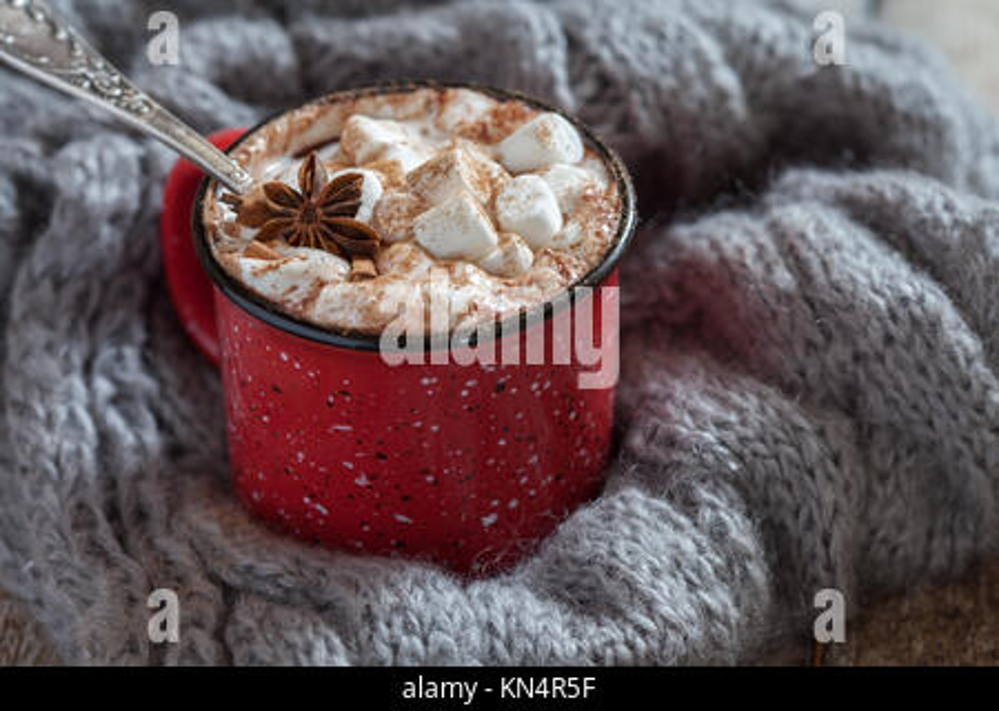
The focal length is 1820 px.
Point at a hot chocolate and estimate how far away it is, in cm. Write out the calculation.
Location: (414, 207)
Opposite edges: (205, 221), (618, 198)
Span in the image = sqrt((618 - 205)**2 + (221 - 198)**2) = 414 px
True span ~ 8.1 cm
Distance = focal length * true span / span in the image = 1820 * 8.1 / 414 = 35.6 cm
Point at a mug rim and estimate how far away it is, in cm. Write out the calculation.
Location: (427, 338)
Opposite edges: (200, 263), (636, 201)
Span in the image = sqrt((636 - 200)**2 + (263 - 201)**2) = 440 px
True span ~ 8.3 cm
Distance = focal length * true span / span in the image = 1820 * 8.3 / 440 = 34.3 cm
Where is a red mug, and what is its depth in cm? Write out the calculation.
Location: (405, 416)
Opposite edges: (187, 332), (609, 452)
Span in the image = sqrt((609 - 187)**2 + (452 - 332)**2) = 439 px
True span ~ 8.7 cm
Distance = focal length * true span / span in the image = 1820 * 8.7 / 439 = 36.1 cm
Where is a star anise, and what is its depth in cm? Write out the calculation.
Location: (314, 216)
Opposite edges: (225, 194), (380, 238)
Span in the image = sqrt((380 - 225)**2 + (238 - 194)**2) = 161 px
True span ~ 3.1 cm
Distance = focal length * true span / span in the image = 1820 * 3.1 / 161 = 35.0 cm
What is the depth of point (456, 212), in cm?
34.5
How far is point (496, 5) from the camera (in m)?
0.440
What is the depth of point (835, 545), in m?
0.376
